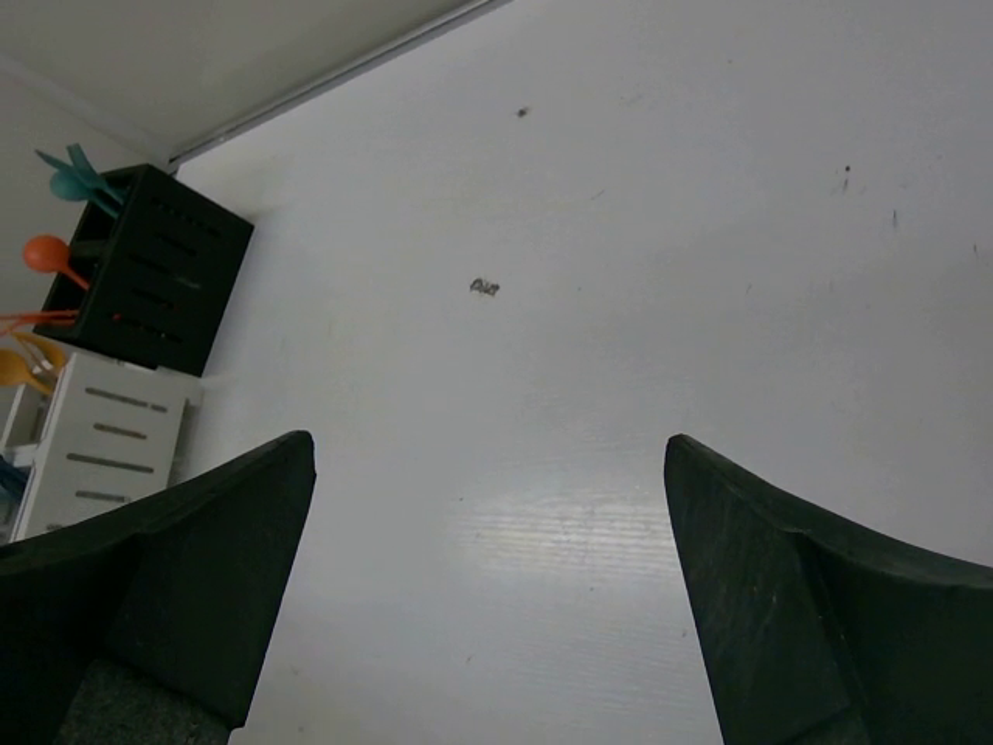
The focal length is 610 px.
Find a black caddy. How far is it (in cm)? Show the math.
Position in the image: (163, 263)
Edge pixels: (116, 359), (178, 182)
Size in pixels = √((178 − 116)² + (359 − 182)²) = 188 px
Actual size ≈ 19.3 cm
Depth = focal length × actual size / size in pixels = 610 × 19.3 / 188 = 62.6 cm
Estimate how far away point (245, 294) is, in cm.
67.2
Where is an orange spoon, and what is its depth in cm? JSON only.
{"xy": [45, 253], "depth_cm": 61.3}
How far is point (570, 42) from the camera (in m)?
0.531
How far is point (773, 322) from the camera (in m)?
0.367
